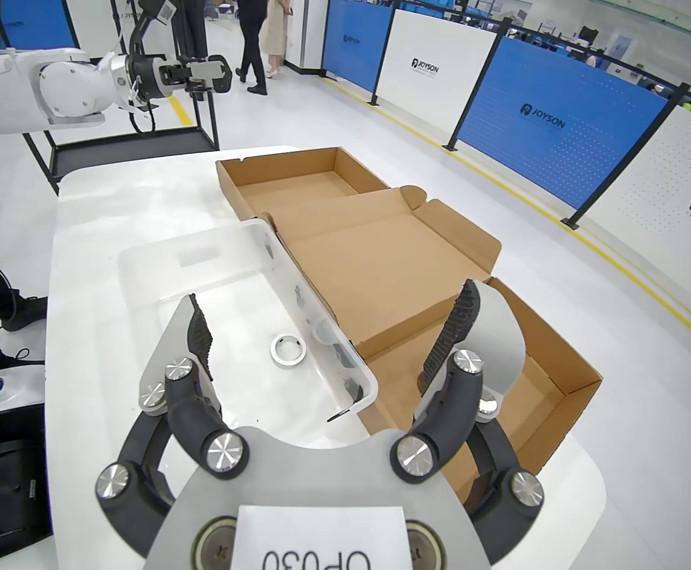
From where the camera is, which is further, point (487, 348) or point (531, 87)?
point (531, 87)

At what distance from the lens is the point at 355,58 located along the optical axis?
337.4cm

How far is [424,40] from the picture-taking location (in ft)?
8.424

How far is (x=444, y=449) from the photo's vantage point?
0.200 feet

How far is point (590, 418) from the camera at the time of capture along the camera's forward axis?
1.048m

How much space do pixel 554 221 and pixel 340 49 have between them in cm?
354.3

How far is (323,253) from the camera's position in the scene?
427 millimetres

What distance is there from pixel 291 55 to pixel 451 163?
11.040 ft

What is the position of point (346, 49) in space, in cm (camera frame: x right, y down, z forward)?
(29.2, -317.4, 344.6)

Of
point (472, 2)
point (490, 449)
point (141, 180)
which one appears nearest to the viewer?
point (490, 449)

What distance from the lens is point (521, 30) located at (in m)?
1.966

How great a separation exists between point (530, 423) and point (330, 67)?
15.953 feet

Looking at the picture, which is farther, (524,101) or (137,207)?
(524,101)

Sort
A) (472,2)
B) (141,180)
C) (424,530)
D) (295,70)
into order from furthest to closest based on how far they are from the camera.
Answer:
(295,70) → (472,2) → (141,180) → (424,530)

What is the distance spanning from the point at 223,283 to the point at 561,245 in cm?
244.2

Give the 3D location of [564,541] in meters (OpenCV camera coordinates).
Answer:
(0.287, 0.309, 0.266)

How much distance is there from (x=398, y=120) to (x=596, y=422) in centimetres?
332.4

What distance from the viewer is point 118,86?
1.264ft

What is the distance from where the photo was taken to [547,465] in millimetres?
320

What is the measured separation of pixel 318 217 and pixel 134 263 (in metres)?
0.280

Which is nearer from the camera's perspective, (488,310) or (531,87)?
(488,310)

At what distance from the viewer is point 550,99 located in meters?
1.926

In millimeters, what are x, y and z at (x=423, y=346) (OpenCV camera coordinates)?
(150, 104, 401)
